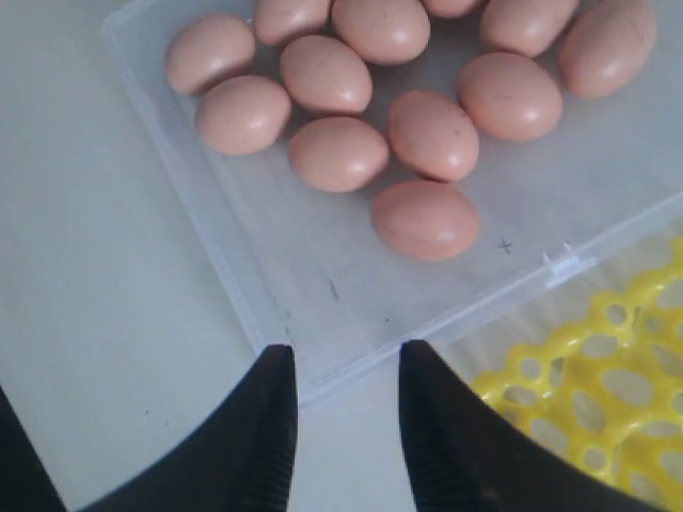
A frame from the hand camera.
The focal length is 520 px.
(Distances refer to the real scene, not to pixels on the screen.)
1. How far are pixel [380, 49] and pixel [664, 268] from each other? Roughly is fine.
Close to 19 cm.
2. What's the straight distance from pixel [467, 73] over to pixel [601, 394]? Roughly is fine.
I'd say 19 cm.
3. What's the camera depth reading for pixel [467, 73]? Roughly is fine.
29 cm from the camera.
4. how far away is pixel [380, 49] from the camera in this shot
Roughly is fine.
It's about 30 cm away.
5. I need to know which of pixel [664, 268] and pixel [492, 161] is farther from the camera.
Pixel [492, 161] is further.
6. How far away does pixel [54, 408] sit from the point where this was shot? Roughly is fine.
Around 35 cm.
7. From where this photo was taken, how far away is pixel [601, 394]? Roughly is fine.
28 cm or so.
